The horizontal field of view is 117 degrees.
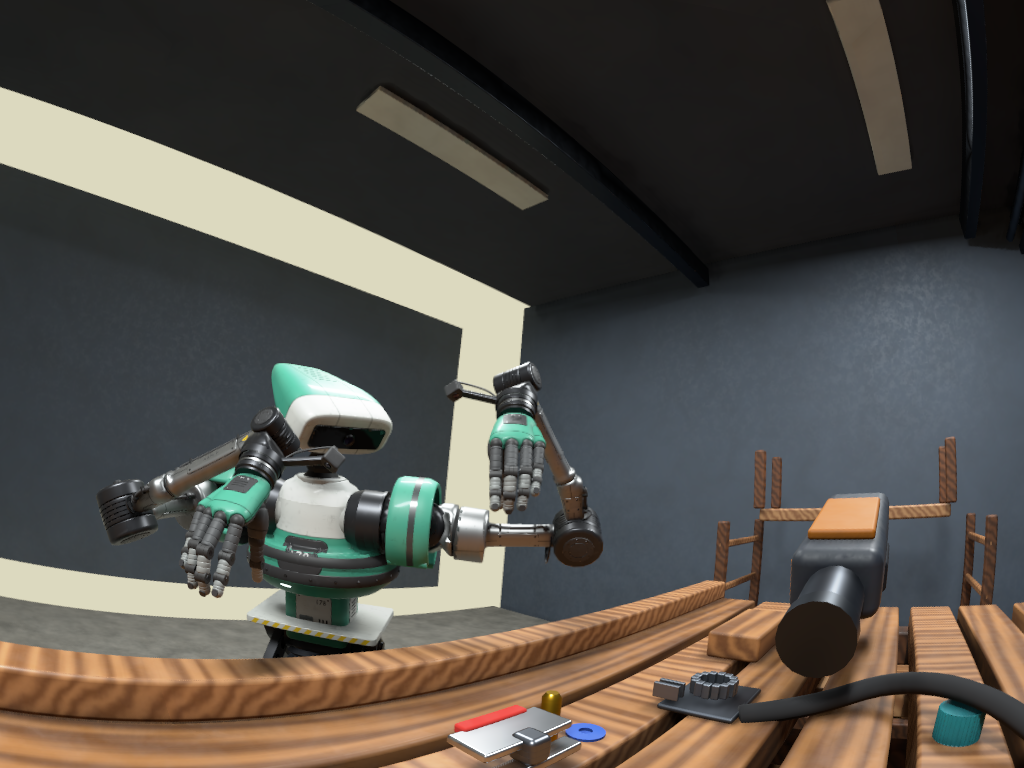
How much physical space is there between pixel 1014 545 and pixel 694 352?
123.16 inches

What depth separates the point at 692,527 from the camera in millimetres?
3870

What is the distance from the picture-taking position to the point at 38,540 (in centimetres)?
279.5

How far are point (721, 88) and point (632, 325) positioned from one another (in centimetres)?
268.8

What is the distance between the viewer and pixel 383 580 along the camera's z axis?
902 millimetres

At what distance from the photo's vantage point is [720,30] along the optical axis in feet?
6.183

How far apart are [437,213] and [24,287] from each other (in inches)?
151.62

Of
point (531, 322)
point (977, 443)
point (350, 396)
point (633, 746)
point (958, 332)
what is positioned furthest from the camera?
point (531, 322)

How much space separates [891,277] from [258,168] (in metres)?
4.962

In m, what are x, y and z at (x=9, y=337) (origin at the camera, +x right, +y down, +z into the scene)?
(-4.318, -0.400, 2.765)

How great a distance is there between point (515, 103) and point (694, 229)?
79.83 inches

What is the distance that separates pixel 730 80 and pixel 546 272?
2837mm

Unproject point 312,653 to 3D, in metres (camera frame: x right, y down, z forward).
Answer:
(-0.420, 0.567, 0.897)

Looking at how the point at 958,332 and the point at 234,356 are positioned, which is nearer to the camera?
the point at 958,332

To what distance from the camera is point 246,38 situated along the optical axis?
203.2cm

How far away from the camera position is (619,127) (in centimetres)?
273.8

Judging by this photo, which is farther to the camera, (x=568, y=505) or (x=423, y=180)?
(x=423, y=180)

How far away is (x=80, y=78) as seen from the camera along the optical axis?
1998mm

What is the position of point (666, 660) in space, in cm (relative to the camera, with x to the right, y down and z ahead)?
(32.1, 57.5, 90.4)

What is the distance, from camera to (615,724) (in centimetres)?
59.9

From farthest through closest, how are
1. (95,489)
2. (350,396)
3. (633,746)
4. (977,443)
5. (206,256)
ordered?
1. (206,256)
2. (95,489)
3. (977,443)
4. (350,396)
5. (633,746)

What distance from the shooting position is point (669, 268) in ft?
14.722

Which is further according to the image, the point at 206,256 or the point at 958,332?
the point at 206,256
